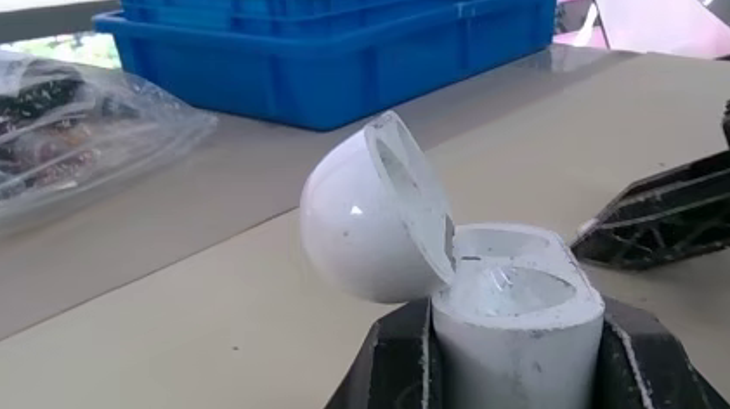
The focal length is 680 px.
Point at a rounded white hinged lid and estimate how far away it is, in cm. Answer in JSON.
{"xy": [373, 210], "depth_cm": 7.4}
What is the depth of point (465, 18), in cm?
53.1
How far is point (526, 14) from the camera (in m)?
0.61
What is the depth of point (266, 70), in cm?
42.8
